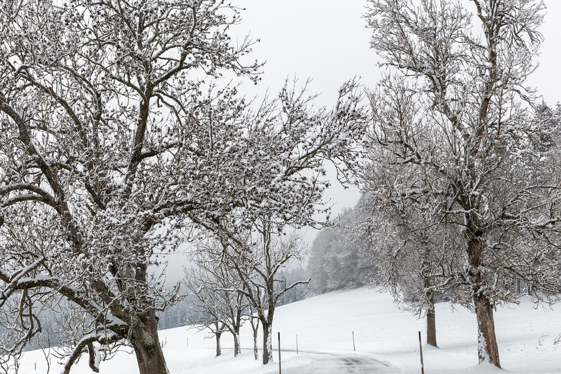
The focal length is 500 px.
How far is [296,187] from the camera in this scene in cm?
1212

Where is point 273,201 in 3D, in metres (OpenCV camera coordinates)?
(-0.18, 0.34, 11.82)

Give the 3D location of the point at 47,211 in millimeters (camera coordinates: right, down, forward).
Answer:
(-6351, 672, 13024)

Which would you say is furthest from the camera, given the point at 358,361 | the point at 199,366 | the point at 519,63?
the point at 199,366

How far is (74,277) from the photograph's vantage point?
9681mm

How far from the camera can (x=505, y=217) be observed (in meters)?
16.6

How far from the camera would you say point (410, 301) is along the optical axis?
109 feet

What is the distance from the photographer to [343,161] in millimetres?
12847

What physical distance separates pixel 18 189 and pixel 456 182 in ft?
41.4

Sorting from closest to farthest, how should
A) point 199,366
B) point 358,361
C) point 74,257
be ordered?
point 74,257, point 358,361, point 199,366

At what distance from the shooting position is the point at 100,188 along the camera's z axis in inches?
435

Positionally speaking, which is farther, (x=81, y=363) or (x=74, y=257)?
(x=81, y=363)

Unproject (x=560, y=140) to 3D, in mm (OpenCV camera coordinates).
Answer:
(14986, -2592, 28964)

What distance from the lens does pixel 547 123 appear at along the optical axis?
1716 centimetres

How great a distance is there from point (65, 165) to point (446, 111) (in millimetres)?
11976

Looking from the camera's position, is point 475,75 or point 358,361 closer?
point 475,75

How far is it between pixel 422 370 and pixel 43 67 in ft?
45.9

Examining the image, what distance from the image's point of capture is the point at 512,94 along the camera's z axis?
16.0 meters

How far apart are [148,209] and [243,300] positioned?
28.3m

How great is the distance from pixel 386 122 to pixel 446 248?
6.91 metres

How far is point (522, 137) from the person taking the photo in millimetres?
16693

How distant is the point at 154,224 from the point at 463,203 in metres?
10.2

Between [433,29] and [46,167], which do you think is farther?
[433,29]
